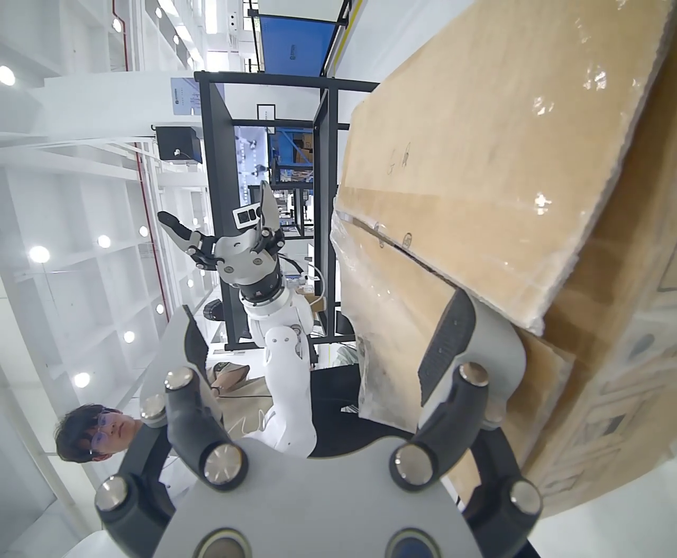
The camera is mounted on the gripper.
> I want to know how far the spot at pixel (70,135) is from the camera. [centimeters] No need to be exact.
approximately 304 centimeters
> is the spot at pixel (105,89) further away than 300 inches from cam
no
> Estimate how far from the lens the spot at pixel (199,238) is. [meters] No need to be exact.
approximately 0.31 meters
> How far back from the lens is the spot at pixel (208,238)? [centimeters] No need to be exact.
approximately 32 centimeters
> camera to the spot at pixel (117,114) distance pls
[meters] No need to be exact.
approximately 3.18 meters
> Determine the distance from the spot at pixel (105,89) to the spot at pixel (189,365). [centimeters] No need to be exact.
approximately 482 centimeters
